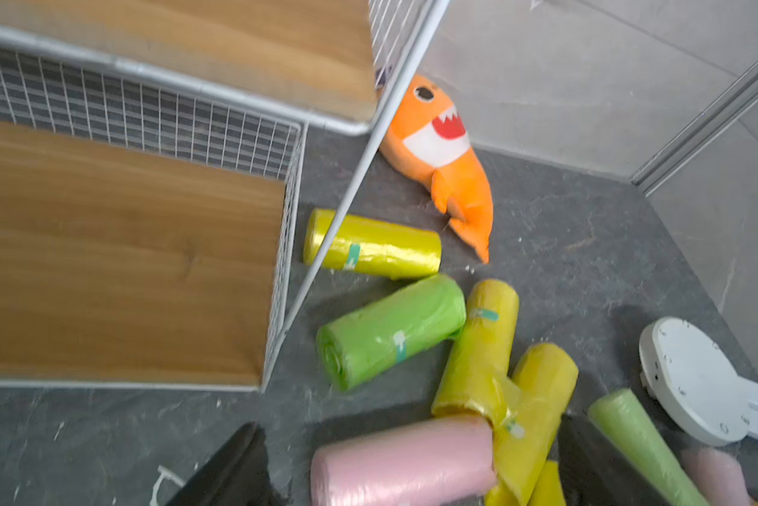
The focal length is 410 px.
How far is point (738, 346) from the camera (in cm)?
62.0
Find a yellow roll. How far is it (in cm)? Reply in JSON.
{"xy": [377, 248], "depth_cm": 38.4}
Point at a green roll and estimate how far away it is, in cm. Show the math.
Location: (382, 334)
Edges: (323, 364), (462, 294)
Size in the image = sqrt((462 - 323)**2 + (364 - 294)**2) = 156 px
Real size ~ 13.4 cm
Distance = focal length * real size / size in the image = 410 * 13.4 / 156 = 35.2 cm
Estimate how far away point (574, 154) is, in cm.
74.2
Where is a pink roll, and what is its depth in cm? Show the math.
Location: (386, 476)
Edges: (311, 497), (492, 452)
Size in the image = sqrt((492 - 311)**2 + (497 - 452)**2) = 187 px
Real size ~ 13.3 cm
Distance = focal length * real size / size in the image = 410 * 13.3 / 187 = 29.2 cm
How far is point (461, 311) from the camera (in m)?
0.37
